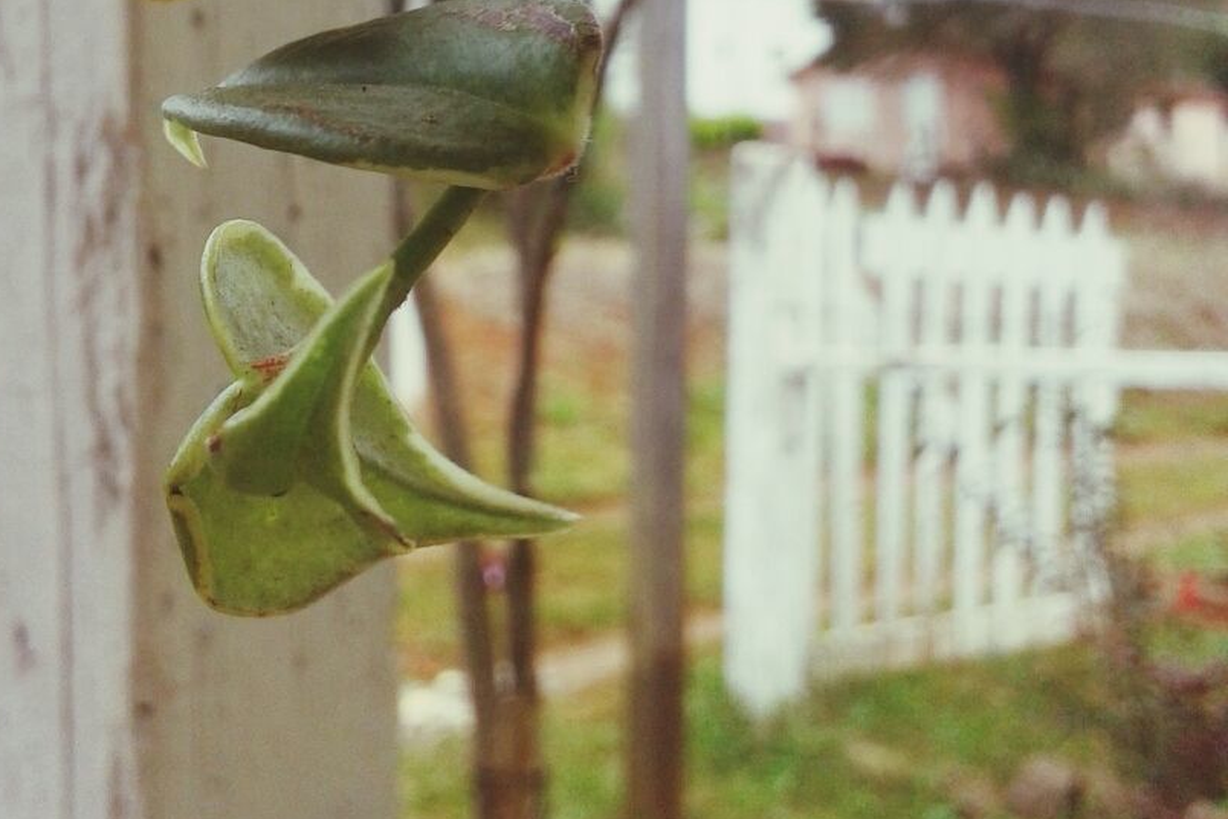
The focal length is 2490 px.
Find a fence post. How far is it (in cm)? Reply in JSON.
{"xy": [764, 443], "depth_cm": 502.5}
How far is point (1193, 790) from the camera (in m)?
3.56
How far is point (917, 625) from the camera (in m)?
5.10
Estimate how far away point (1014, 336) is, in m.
4.95
